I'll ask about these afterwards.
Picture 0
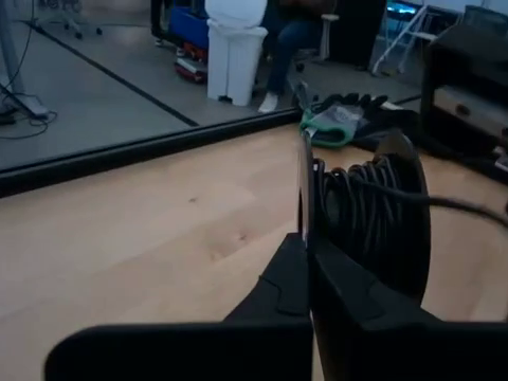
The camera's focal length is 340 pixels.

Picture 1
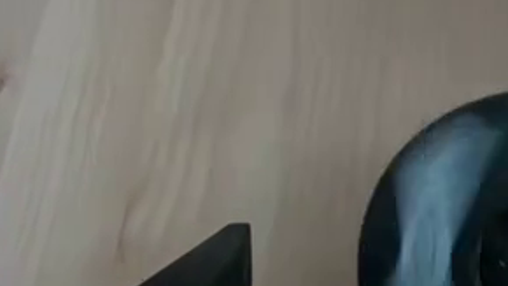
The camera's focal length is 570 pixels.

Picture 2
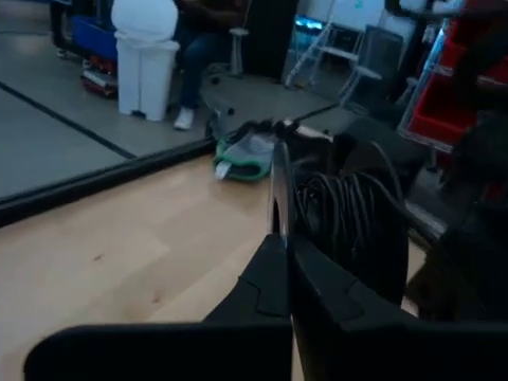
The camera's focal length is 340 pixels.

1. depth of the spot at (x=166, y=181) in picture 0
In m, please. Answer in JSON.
{"answer_m": 0.4}
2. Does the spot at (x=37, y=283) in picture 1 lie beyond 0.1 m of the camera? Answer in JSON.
{"answer": true}
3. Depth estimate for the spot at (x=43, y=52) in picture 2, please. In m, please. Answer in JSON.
{"answer_m": 3.8}
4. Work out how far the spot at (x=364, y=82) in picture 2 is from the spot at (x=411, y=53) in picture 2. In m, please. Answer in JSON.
{"answer_m": 0.5}
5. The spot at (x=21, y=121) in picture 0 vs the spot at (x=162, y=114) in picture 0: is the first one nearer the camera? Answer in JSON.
{"answer": true}
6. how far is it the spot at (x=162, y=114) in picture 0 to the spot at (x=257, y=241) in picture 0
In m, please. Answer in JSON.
{"answer_m": 2.4}
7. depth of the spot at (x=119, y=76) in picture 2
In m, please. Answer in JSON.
{"answer_m": 2.7}
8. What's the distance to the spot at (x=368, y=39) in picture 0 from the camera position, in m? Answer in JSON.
{"answer_m": 4.2}
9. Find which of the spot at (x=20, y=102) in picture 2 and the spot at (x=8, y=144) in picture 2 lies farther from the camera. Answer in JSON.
{"answer": "spot at (x=20, y=102) in picture 2"}
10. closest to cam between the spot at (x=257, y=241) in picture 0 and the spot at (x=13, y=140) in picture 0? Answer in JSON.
{"answer": "spot at (x=257, y=241) in picture 0"}
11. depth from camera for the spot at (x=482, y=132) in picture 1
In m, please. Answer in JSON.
{"answer_m": 0.1}
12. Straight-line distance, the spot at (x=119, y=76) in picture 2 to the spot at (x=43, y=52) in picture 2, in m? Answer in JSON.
{"answer_m": 1.8}
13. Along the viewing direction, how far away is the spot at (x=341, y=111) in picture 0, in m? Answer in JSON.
{"answer_m": 0.6}
